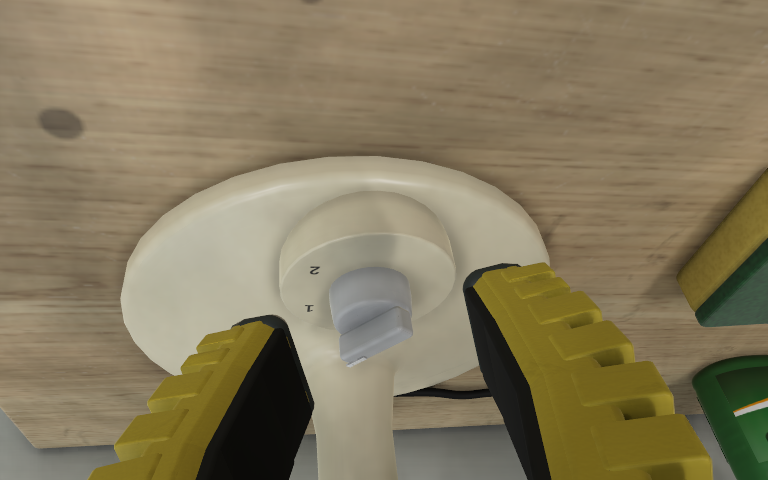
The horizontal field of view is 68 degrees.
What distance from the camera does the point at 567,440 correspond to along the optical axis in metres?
0.077

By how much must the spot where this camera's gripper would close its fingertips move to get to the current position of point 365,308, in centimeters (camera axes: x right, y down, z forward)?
(-0.7, -0.2, 7.0)

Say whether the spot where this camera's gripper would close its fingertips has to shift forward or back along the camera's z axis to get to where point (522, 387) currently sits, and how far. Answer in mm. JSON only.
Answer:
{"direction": "back", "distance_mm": 45}

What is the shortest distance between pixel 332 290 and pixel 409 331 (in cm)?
3.4

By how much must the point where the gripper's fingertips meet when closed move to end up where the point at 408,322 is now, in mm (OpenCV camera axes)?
(9, 2, 69)

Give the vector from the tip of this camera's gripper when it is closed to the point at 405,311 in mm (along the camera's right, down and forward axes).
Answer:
(8, -1, 71)

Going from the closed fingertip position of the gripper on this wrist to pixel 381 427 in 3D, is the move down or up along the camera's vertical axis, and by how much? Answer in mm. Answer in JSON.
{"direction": "down", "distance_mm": 53}

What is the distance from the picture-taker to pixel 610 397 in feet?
0.267

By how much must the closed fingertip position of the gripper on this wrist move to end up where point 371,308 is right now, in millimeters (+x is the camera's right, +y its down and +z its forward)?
(-5, -2, 70)

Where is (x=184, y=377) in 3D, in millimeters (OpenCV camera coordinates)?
(-41, 28, 118)

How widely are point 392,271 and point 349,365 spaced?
0.039 metres

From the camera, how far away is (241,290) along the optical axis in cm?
23.7

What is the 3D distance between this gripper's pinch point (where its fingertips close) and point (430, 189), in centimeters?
9.3

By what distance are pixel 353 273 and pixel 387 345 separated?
1.15 inches

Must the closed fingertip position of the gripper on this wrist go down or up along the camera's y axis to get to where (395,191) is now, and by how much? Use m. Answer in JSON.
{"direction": "up", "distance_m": 0.045}

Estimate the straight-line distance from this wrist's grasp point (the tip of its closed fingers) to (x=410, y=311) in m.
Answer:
0.078

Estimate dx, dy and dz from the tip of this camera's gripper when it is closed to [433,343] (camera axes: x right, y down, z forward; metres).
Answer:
(0.024, 0.023, 0.139)

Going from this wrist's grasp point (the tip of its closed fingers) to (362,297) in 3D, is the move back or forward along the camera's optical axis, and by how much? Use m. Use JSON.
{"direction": "forward", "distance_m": 0.069}

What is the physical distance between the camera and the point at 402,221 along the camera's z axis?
20.5cm

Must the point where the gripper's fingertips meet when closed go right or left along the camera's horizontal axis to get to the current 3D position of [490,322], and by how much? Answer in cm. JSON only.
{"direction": "right", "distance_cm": 2.1}
